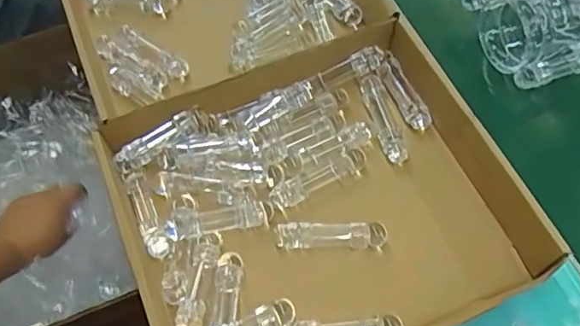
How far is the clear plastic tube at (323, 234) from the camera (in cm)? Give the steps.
Edges: (273, 236), (387, 236)
Physical span ≈ 9.9 cm
Span in the image = 387 - 273 = 114 px
Focal length ≈ 540 px
Depth = focal length * physical span / span in the image = 540 * 9.9 / 114 = 46.9 cm
